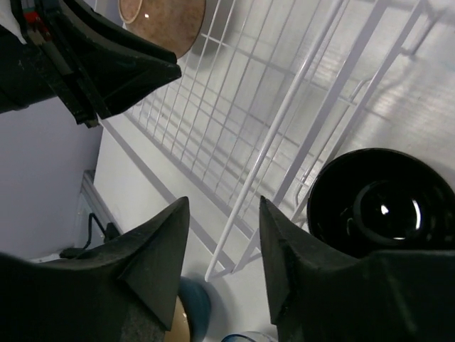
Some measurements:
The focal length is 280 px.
Of the two objects the tan bowl @ column 169, row 24 and the black bowl @ column 378, row 199, the closer one to the fingertips is the black bowl.
Carrying the black bowl @ column 378, row 199 to the rack @ column 281, row 78 means a horizontal move to the left in the frame.
The rack @ column 281, row 78 is the target; the vertical direction the tan bowl @ column 169, row 24 needs to travel in the image is down.
